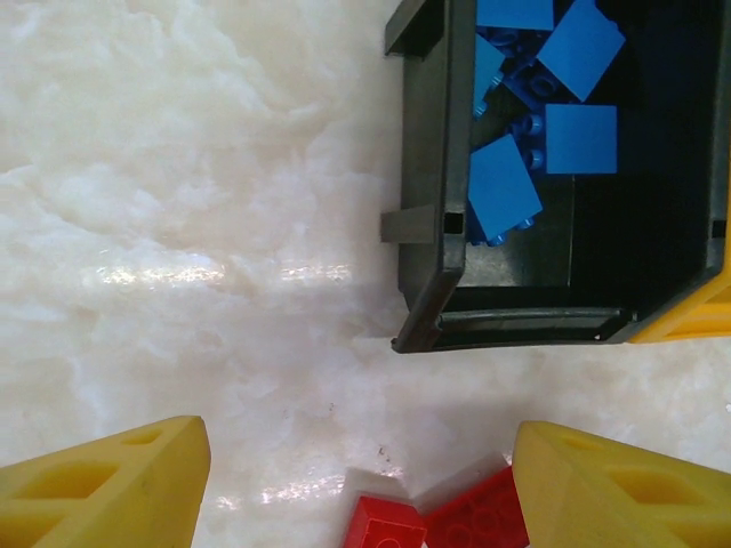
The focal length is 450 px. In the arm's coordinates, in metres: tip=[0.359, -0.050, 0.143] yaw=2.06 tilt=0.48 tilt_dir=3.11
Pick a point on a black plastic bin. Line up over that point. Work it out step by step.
Black plastic bin: at (623, 244)
Where the gripper would land: (293, 337)
Offset right in the image ≈ 0.152 m
Offset up in the image ≈ 0.047 m
Image right, in the arm's axes = (cos(yaw), sin(yaw)) = (cos(2.06), sin(2.06)) = (-0.470, 0.883)
Image up, in the arm's axes = (-sin(yaw), cos(yaw)) = (-0.883, -0.470)
Move = offset right × image right + offset up × image up = 0.152 × (-0.470, 0.883) + 0.047 × (-0.883, -0.470) = (-0.113, 0.112) m
Target = tip + move = (0.359, -0.050) + (-0.113, 0.112) = (0.246, 0.062) m
Length of the move = √((-0.113)² + 0.112²) = 0.159 m
Lined up before the move (within 0.02 m)? 0.159 ≥ 0.02, so no
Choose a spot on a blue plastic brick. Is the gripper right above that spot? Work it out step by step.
Blue plastic brick: at (585, 42)
Where the gripper would land: (293, 337)
Offset right in the image ≈ 0.127 m
Offset up in the image ≈ 0.139 m
Image right, in the arm's axes = (cos(yaw), sin(yaw)) = (cos(2.06), sin(2.06)) = (-0.470, 0.883)
Image up, in the arm's axes = (-sin(yaw), cos(yaw)) = (-0.883, -0.470)
Move = offset right × image right + offset up × image up = 0.127 × (-0.470, 0.883) + 0.139 × (-0.883, -0.470) = (-0.182, 0.047) m
Target = tip + move = (0.359, -0.050) + (-0.182, 0.047) = (0.177, -0.003) m
Length of the move = √((-0.182)² + 0.047²) = 0.188 m
Lined up (within 0.02 m)? 0.188 ≥ 0.02, so no
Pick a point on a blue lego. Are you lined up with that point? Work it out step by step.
Blue lego: at (506, 204)
Where the gripper would land: (293, 337)
Offset right in the image ≈ 0.091 m
Offset up in the image ≈ 0.064 m
Image right, in the arm's axes = (cos(yaw), sin(yaw)) = (cos(2.06), sin(2.06)) = (-0.470, 0.883)
Image up, in the arm's axes = (-sin(yaw), cos(yaw)) = (-0.883, -0.470)
Move = offset right × image right + offset up × image up = 0.091 × (-0.470, 0.883) + 0.064 × (-0.883, -0.470) = (-0.099, 0.050) m
Target = tip + move = (0.359, -0.050) + (-0.099, 0.050) = (0.260, 0.000) m
Length of the move = √((-0.099)² + 0.050²) = 0.111 m
Lined up (within 0.02 m)? 0.111 ≥ 0.02, so no
